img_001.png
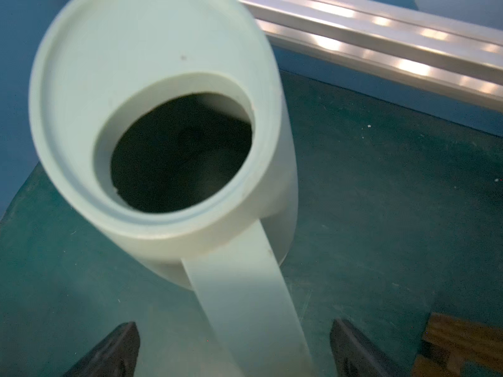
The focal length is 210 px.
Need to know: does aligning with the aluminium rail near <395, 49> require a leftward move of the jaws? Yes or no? no
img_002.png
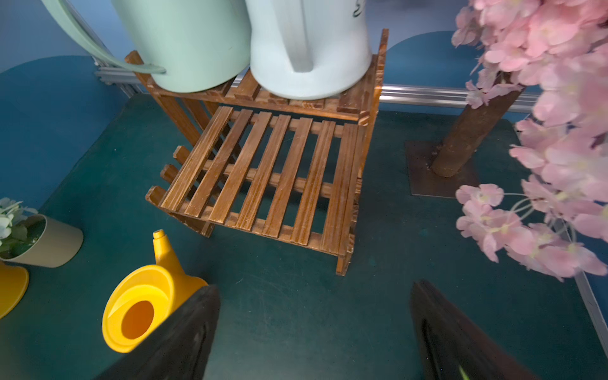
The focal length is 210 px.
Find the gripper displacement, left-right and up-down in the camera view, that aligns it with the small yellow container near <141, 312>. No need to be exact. Correction is 24 cm left and 20 cm down.
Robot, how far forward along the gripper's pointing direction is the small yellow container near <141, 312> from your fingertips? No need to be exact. The small yellow container near <141, 312>: 13 cm.
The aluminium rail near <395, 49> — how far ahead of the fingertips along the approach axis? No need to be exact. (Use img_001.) Roughly 15 cm ahead of the tips.
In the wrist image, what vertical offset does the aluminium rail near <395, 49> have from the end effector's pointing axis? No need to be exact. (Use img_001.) Roughly 11 cm up.
